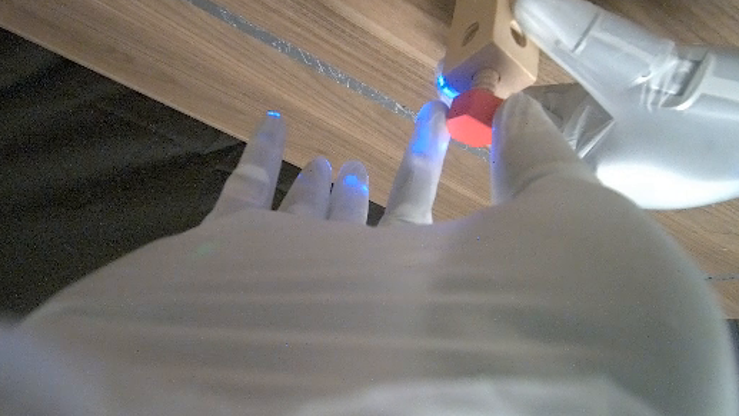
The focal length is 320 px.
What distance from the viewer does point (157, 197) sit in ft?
1.645

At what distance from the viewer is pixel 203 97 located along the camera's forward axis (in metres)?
0.481

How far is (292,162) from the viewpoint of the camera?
58.2 centimetres

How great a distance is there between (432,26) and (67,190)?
1.785ft

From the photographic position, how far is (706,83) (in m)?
0.127

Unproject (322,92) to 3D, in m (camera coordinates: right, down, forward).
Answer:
(-0.060, -0.136, 0.402)

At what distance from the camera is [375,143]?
469 millimetres

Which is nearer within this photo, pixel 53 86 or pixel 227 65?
pixel 227 65

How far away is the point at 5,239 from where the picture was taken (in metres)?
0.418

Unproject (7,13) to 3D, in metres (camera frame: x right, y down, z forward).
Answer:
(-0.503, -0.249, 0.431)

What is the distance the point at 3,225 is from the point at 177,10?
0.367 meters

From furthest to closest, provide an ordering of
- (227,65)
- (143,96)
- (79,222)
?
(143,96) → (79,222) → (227,65)

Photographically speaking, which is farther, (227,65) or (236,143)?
(236,143)

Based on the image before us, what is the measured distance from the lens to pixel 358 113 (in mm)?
420

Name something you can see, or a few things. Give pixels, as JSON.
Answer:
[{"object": "red-headed screw", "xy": [472, 116]}]

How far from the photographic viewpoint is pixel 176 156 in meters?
0.529

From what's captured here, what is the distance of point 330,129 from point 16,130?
45.7 centimetres

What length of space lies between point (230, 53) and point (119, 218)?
0.970 feet
